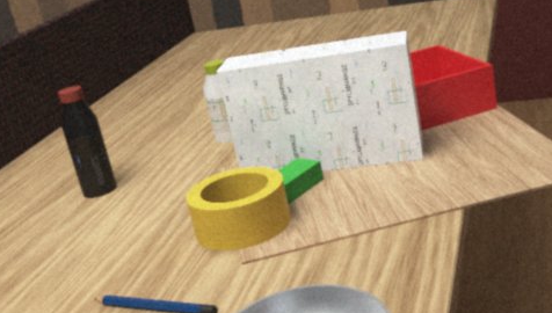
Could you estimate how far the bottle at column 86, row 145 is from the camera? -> 104.5 centimeters.
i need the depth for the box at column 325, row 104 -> 95.4 centimeters.
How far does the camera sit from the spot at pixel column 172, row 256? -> 86.2 centimeters.
